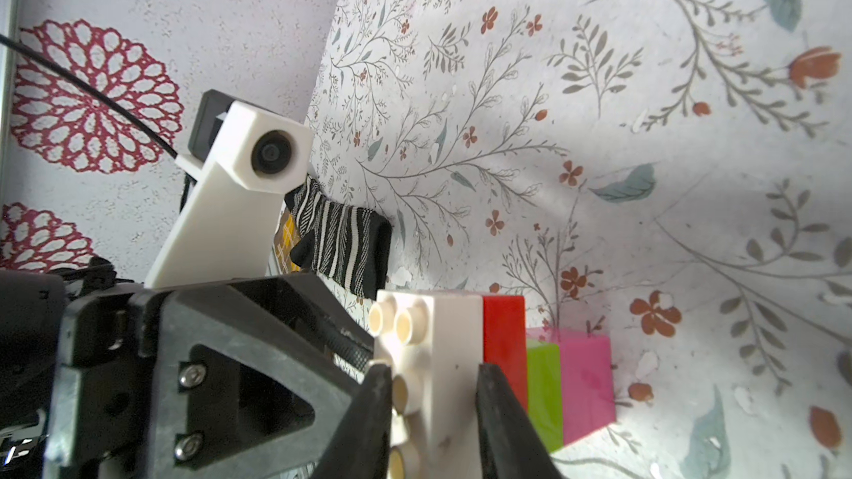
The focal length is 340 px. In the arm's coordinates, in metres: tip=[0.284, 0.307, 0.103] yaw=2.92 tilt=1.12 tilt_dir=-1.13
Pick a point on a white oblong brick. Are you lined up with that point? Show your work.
White oblong brick: pixel (451, 357)
Spot straight below the gripper: (522, 372)
Gap right in the image ≈ 0.009 m (measured in the arm's xy plane; from this camera angle, the point appears left of the landing spot)
Gap up in the image ≈ 0.008 m
Image right, in the arm's axes = (cos(yaw), sin(yaw)) = (cos(2.92), sin(2.92)) = (-0.976, 0.220)
Image up, in the arm's axes = (-sin(yaw), cos(yaw)) = (-0.220, -0.976)
Move = gap right × image right + gap up × image up = 0.009 × (-0.976, 0.220) + 0.008 × (-0.220, -0.976) = (-0.011, -0.006) m
Goal = tip + move = (0.284, 0.307) + (-0.011, -0.006) = (0.273, 0.301) m
Distance to move = √((-0.011)² + (-0.006)²) = 0.013 m
Lined up (within 0.02 m)? 0.013 < 0.02, so yes
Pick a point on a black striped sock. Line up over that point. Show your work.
Black striped sock: pixel (340, 234)
Spot straight below the gripper: (522, 372)
Gap right in the image ≈ -0.272 m
Gap up in the image ≈ 0.094 m
Image right, in the arm's axes = (cos(yaw), sin(yaw)) = (cos(2.92), sin(2.92)) = (-0.976, 0.220)
Image up, in the arm's axes = (-sin(yaw), cos(yaw)) = (-0.220, -0.976)
Move = gap right × image right + gap up × image up = -0.272 × (-0.976, 0.220) + 0.094 × (-0.220, -0.976) = (0.245, -0.152) m
Goal = tip + move = (0.284, 0.307) + (0.245, -0.152) = (0.529, 0.155) m
Distance to move = √(0.245² + (-0.152)²) = 0.288 m
Lined up before the move (within 0.02 m)? 0.288 ≥ 0.02, so no
